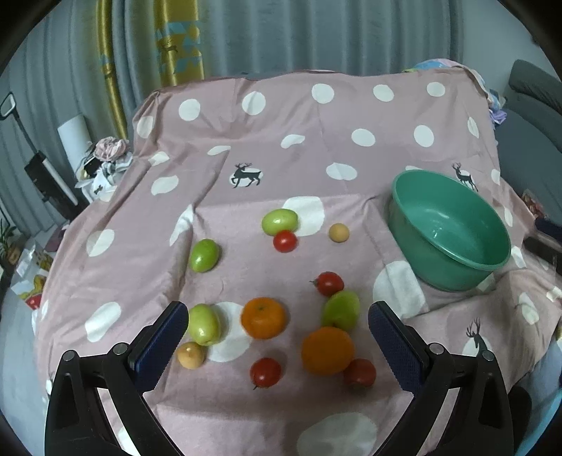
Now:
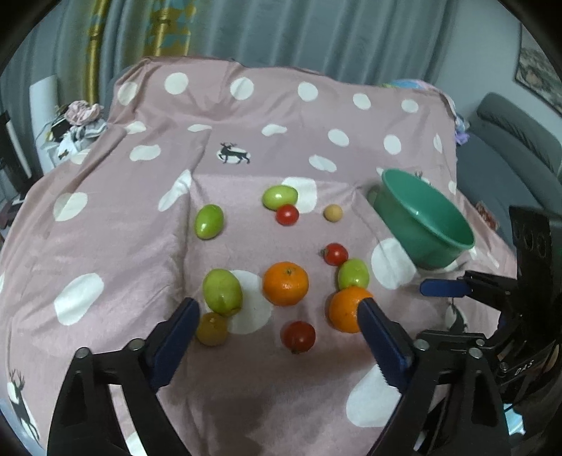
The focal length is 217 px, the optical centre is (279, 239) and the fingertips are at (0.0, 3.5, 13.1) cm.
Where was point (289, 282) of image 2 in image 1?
[261, 319]
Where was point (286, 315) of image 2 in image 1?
[263, 348]
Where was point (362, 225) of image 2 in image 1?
[369, 245]
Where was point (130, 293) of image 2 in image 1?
[132, 322]
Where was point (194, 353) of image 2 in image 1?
[173, 373]
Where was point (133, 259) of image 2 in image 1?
[140, 293]
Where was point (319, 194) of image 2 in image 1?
[326, 212]
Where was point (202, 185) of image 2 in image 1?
[205, 217]
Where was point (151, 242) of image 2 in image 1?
[154, 278]
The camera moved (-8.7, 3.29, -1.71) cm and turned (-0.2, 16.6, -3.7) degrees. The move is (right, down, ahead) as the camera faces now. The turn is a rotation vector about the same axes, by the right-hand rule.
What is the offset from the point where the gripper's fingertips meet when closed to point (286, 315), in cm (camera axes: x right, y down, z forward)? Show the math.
Same point in image 1: (263, 348)
Lens distortion: small
Without the rotation = (263, 348) rotated by (0.2, -16.6, 3.7) degrees = (189, 351)
Shift in x = 189 - 286 = -97 px
Pixels from centre = 189 - 279 = -90 px
Depth = (focal length · move right - pixels from centre · move ahead) / shift = (217 · (-8.7) - (-90) · (-1.71)) / (-97) = (-1887.9 - 153.9) / (-97) = -2041.8 / (-97) = 21.0 cm
Right of the camera ≈ 0.7 cm
Down from the camera ≈ 7.7 cm
From the fingertips = (right, down, depth) - fingertips = (0.7, 7.7, 21.0) - (0.0, 3.5, 13.1) = (0.7, 4.2, 7.9) cm
Between the fingers? no
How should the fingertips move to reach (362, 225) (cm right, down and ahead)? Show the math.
Same point in image 1: (369, 245)
Lens distortion: small
Without the rotation = (369, 245) rotated by (0.2, -16.6, 3.7) degrees = (301, 247)
Shift in x = 301 - 362 = -61 px
Pixels from centre = 301 - 279 = 22 px
Depth = (focal length · move right - pixels from centre · move ahead) / shift = (217 · (-8.7) - 22 · (-1.71)) / (-61) = (-1887.9 - (-37.62)) / (-61) = -1850.28 / (-61) = 30.3 cm
Right of the camera ≈ 12.3 cm
Down from the camera ≈ -2.1 cm
From the fingertips = (right, down, depth) - fingertips = (12.3, -2.1, 30.3) - (0.0, 3.5, 13.1) = (12.3, -5.6, 17.2) cm
Between the fingers? no
